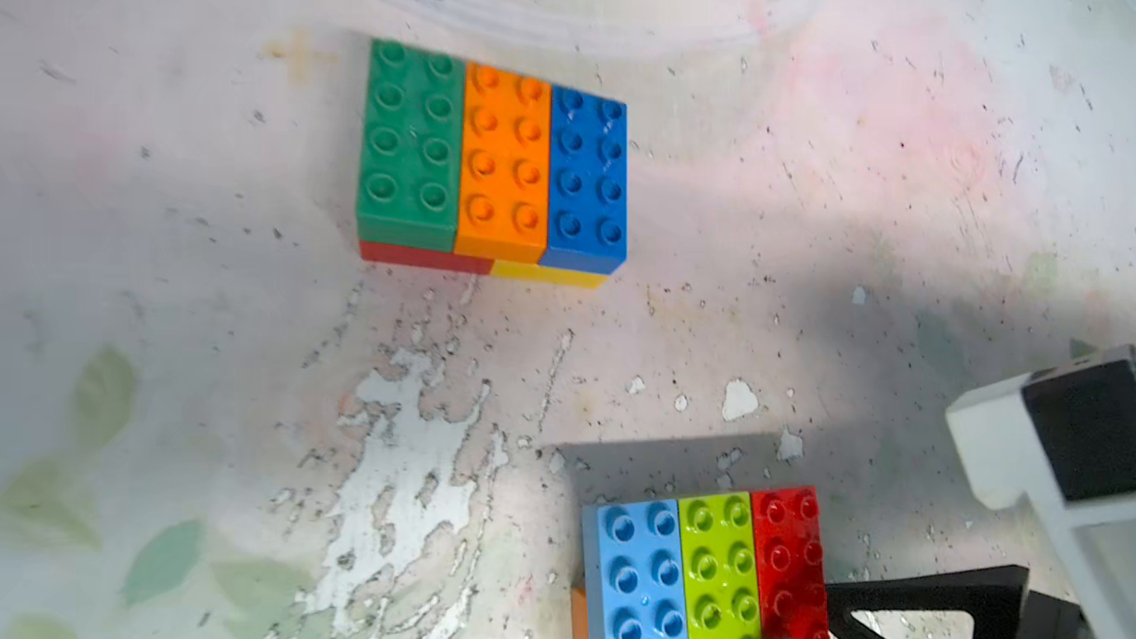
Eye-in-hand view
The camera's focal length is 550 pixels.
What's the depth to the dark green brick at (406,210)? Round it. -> The depth is 19 cm.
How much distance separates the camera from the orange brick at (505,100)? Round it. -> Its depth is about 21 cm.
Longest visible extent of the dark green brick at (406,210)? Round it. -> I'd put the dark green brick at (406,210) at 7 cm.
